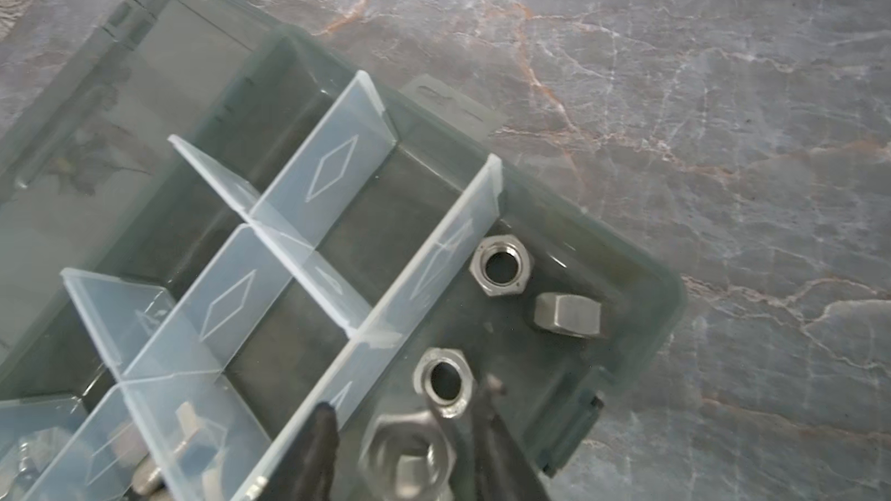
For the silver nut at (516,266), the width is 2.7 centimetres.
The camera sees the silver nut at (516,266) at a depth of 16.3 centimetres.
